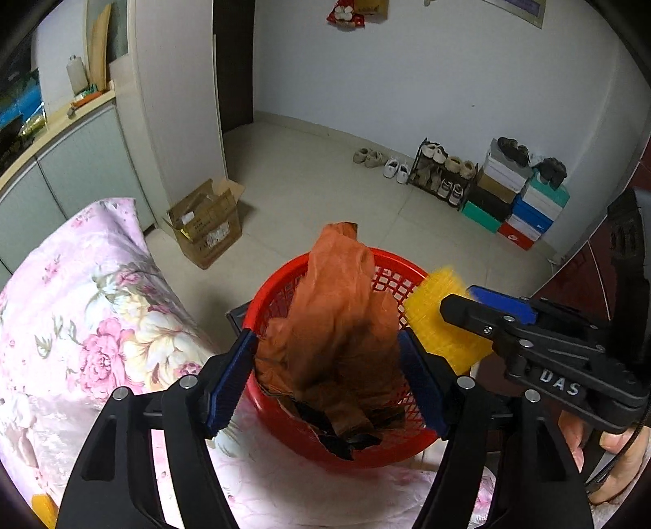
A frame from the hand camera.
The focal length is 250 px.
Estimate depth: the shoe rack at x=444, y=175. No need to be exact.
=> 4 feet
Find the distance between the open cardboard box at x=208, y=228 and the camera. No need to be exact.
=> 3 feet
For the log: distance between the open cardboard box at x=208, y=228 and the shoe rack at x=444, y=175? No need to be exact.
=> 4 feet
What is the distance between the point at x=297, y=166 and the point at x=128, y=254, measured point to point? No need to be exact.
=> 5 feet
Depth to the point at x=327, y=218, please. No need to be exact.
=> 4 feet
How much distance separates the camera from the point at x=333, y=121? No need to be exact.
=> 6 feet
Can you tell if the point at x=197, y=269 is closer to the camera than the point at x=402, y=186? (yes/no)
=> Yes
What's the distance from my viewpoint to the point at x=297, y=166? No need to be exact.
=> 5 feet
